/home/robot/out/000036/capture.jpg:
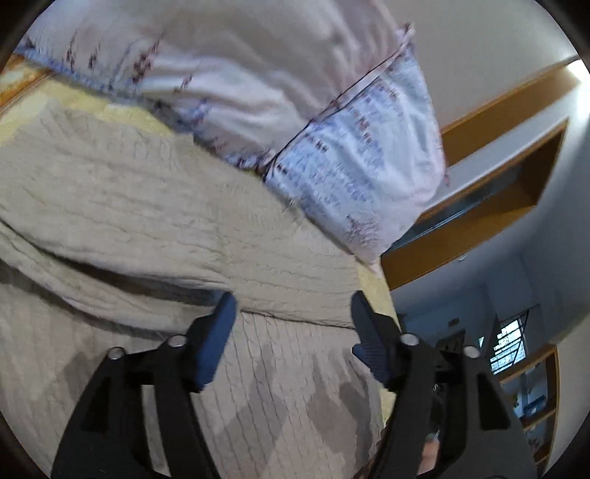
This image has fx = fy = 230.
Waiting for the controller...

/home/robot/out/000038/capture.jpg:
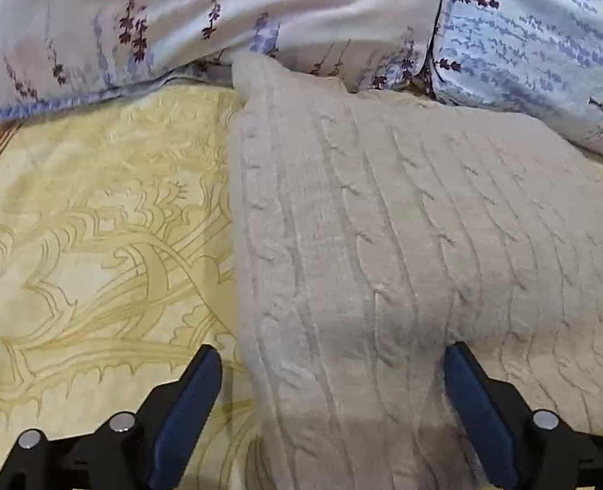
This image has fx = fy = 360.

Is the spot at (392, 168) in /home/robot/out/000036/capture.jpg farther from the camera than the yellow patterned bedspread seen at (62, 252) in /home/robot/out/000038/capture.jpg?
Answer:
yep
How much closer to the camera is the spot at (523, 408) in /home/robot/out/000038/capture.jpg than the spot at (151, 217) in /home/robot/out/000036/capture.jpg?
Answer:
0.085 m
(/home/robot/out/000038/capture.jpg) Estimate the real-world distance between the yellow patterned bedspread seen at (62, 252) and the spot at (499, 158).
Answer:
around 0.221 m
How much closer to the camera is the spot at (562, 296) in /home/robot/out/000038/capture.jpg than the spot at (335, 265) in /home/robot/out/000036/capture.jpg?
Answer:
0.272 m
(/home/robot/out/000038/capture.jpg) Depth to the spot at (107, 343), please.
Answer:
around 0.127 m
